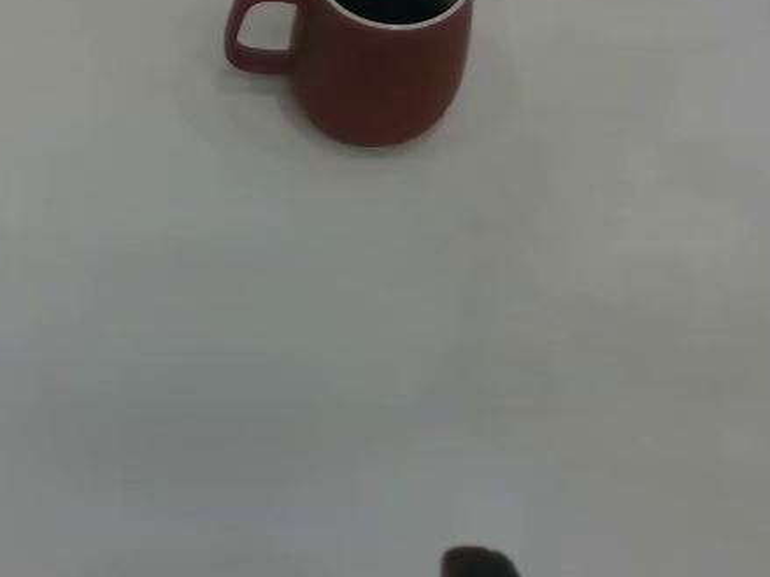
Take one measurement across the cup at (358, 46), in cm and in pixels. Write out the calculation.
Real size ≈ 13.2 cm
Opposite edges: (225, 46), (467, 46)
Apparent size = 467 − 225 = 242 px
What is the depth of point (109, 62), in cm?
59.7
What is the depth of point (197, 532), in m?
0.479
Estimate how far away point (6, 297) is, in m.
0.528
